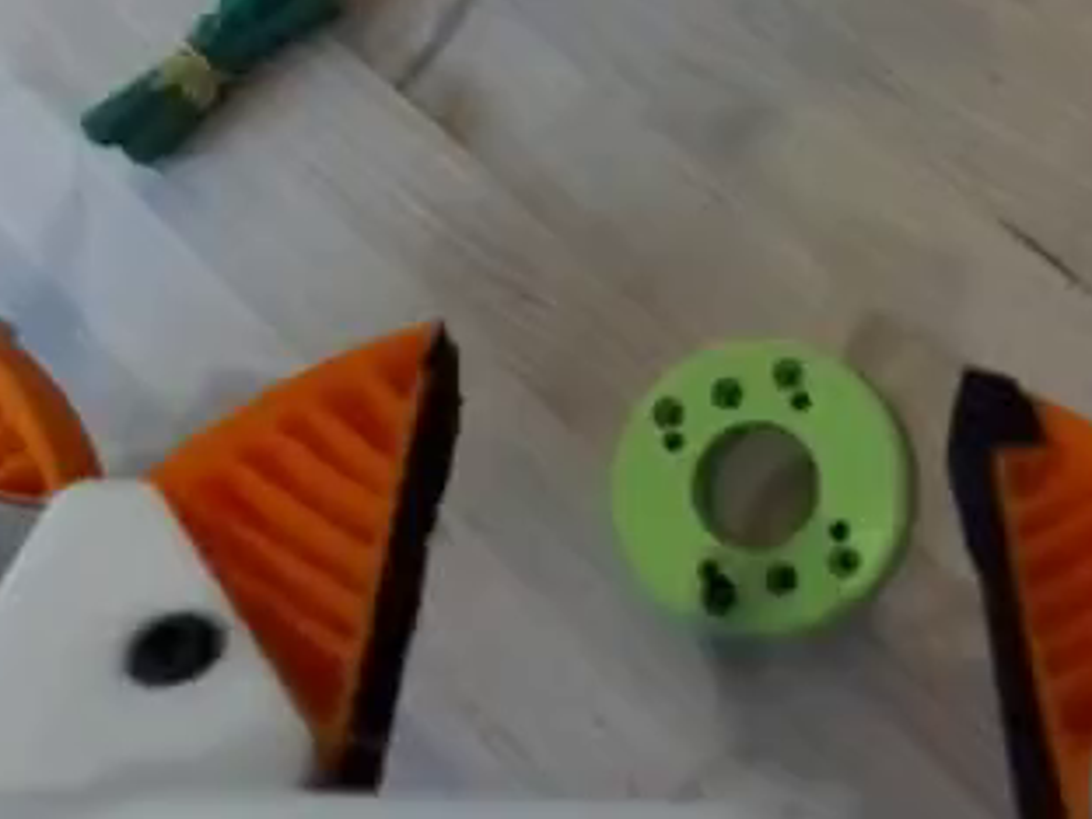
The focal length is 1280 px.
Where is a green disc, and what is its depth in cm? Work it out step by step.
Location: (775, 593)
Opposite edges: (614, 490), (908, 490)
Size in pixels = 908 - 614 = 294 px
True size ≈ 8.7 cm
Depth = focal length · true size / size in pixels = 1280 · 8.7 / 294 = 37.9 cm
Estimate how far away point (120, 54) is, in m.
0.484
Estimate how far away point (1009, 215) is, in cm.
39.1
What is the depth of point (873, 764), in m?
0.372
